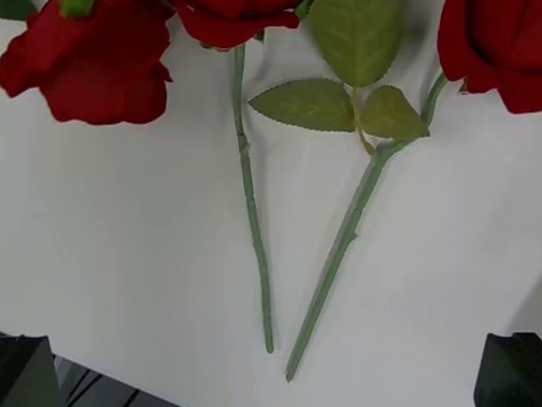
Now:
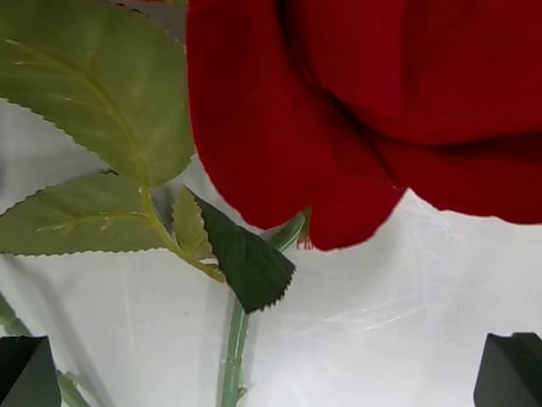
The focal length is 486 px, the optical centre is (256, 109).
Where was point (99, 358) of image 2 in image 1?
[273, 198]
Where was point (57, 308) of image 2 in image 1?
[261, 160]
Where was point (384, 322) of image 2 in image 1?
[452, 205]
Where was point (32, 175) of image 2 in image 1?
[282, 75]
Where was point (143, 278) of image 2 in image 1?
[320, 148]
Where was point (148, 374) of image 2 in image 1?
[298, 215]
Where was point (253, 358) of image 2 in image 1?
[366, 215]
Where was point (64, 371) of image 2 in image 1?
[248, 204]
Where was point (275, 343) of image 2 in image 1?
[383, 207]
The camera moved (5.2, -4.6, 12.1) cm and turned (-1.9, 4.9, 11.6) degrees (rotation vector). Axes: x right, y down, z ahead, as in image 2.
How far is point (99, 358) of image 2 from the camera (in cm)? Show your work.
Same point in image 1: (273, 198)
Lens distortion: small
With the camera's turn undone = (273, 198) rotated by (1.9, -4.9, -11.6) degrees = (248, 180)
Disparity in y = 180 - 358 = -178 px
Pixels from centre = 180 - 109 = 71 px
Depth = (focal length * move down - pixels from centre * move ahead) / disparity = (486 * (-4.6) - 71 * 12.1) / (-178) = (-2235.6 - 859.1) / (-178) = -3094.7 / (-178) = 17.4 cm
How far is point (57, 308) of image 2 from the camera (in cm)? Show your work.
Same point in image 1: (261, 160)
Lens distortion: small
With the camera's turn undone = (261, 160) rotated by (1.9, -4.9, -11.6) degrees = (228, 146)
Disparity in x = 228 - 57 = 171 px
Pixels from centre = 228 - 256 = -28 px
Depth = (focal length * move right - pixels from centre * move ahead) / disparity = (486 * 5.2 - (-28) * 12.1) / 171 = (2527.2 - (-338.8)) / 171 = 2866 / 171 = 16.8 cm
